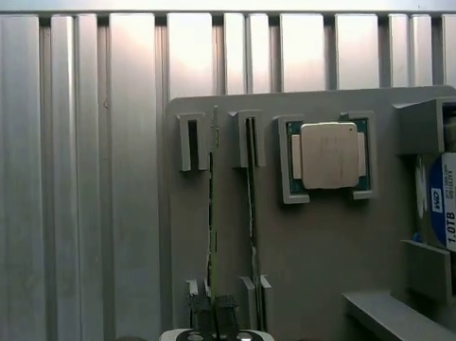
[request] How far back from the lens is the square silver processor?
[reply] 9.5 inches
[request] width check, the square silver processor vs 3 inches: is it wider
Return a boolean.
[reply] false
